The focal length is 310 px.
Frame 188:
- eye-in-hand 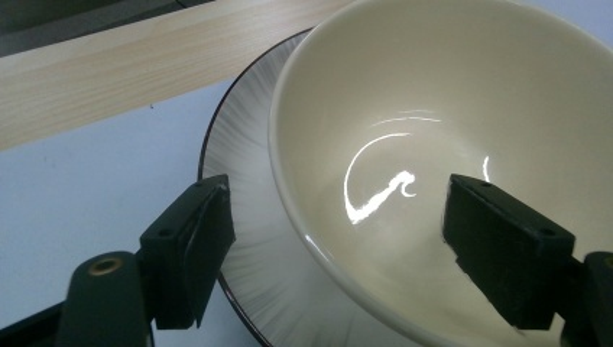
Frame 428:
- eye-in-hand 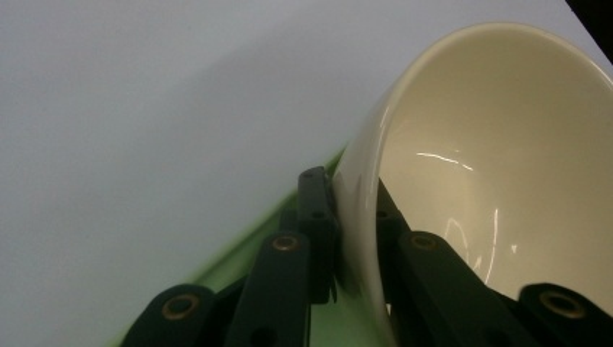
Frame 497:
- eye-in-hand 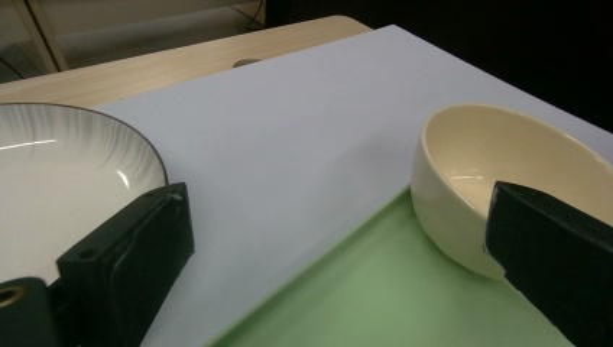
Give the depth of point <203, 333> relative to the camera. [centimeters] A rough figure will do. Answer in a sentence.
I'd estimate 15 cm.
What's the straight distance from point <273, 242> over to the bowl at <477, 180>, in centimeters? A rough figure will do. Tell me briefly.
~16 cm
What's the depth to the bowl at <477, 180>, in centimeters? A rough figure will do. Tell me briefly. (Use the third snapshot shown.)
Depth: 24 cm.
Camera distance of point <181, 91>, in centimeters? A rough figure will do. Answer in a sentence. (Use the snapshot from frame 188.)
It's roughly 20 cm from the lens.
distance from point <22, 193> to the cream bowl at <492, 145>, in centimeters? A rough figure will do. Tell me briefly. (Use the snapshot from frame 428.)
16 cm
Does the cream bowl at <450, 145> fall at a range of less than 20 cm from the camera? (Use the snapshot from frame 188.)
yes
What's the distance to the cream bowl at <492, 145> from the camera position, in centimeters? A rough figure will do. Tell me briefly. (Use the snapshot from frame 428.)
Roughly 12 cm.
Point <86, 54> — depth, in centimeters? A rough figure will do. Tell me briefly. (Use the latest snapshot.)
About 131 cm from the camera.
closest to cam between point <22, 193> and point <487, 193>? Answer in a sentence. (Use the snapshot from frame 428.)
It looks like point <22, 193> is nearer.
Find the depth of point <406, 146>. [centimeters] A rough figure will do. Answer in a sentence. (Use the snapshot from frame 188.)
The camera is 16 cm from point <406, 146>.
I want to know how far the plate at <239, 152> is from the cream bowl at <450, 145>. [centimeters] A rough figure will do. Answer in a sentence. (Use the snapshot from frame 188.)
I get 10 cm.
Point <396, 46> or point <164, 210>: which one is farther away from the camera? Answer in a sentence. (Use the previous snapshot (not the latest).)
Point <396, 46> is the farther one.
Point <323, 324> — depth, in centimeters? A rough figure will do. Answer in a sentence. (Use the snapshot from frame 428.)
That's 10 cm.
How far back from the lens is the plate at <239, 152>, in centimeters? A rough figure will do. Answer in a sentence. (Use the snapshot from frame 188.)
I'd say 14 cm.
